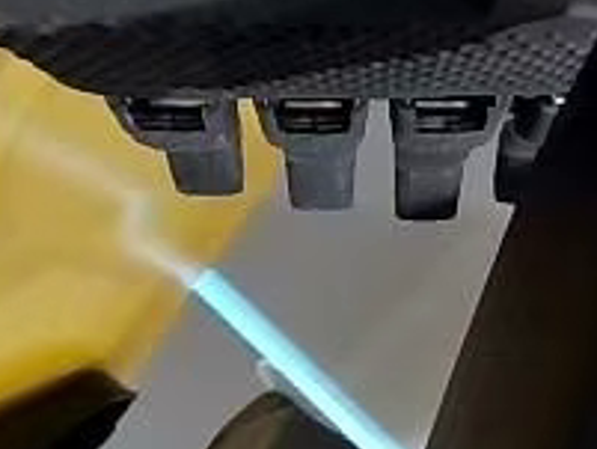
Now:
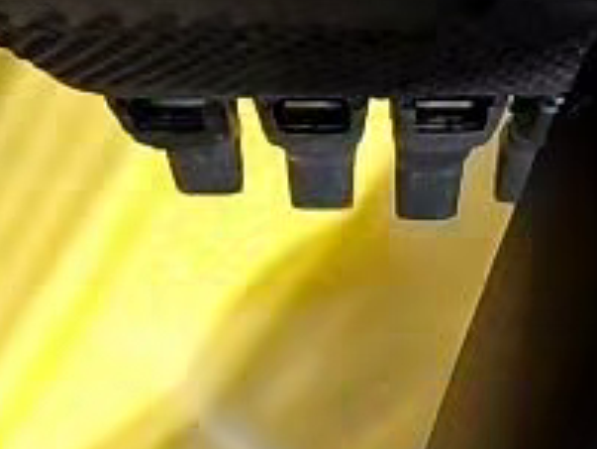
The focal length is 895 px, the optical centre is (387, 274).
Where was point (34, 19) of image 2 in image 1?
on the gripper
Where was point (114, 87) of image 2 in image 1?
on the gripper
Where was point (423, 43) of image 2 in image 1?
on the gripper
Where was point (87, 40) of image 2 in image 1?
on the gripper
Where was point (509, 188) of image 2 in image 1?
on the gripper
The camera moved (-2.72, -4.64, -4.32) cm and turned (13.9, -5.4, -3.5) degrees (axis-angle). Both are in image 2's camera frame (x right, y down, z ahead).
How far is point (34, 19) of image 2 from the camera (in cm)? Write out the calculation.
In image 1: it moves with the camera, so can't triangulate
Depth by eye ≈ 6.7 cm
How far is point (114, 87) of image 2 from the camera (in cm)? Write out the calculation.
In image 1: it moves with the camera, so can't triangulate
Depth by eye ≈ 9.3 cm
